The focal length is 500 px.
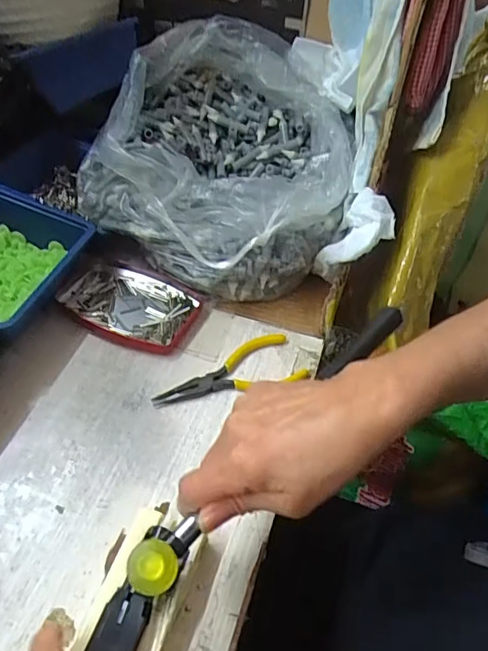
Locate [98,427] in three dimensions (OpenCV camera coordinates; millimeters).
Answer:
(-112, 78, 381)

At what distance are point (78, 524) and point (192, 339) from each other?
17.8cm

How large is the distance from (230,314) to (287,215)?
108 millimetres

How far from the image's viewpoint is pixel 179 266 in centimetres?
45.6

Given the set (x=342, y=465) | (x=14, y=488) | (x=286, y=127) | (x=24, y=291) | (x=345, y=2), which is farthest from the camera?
(x=286, y=127)

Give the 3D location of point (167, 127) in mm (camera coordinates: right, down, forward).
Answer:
(-85, -222, 554)

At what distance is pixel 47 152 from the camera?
1.811 feet

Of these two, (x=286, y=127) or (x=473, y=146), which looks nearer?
(x=473, y=146)

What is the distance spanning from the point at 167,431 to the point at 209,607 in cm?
12.5

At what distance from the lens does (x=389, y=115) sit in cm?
45.4

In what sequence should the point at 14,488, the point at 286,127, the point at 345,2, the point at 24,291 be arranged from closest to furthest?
the point at 14,488 < the point at 24,291 < the point at 345,2 < the point at 286,127

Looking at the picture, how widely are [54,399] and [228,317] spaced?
6.61 inches

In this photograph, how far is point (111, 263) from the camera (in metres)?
0.50

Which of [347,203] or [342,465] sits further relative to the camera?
[347,203]

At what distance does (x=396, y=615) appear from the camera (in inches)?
13.31

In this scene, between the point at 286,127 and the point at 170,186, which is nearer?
the point at 170,186

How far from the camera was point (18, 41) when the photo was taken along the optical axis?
485 millimetres

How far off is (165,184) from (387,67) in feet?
0.75

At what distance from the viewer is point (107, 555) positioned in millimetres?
318

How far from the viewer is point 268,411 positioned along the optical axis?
266 millimetres

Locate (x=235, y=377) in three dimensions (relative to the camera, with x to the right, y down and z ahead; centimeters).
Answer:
(-0.7, 4.4, 41.7)

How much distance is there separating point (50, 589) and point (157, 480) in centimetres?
9.1

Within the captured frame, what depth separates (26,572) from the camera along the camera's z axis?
0.31 metres
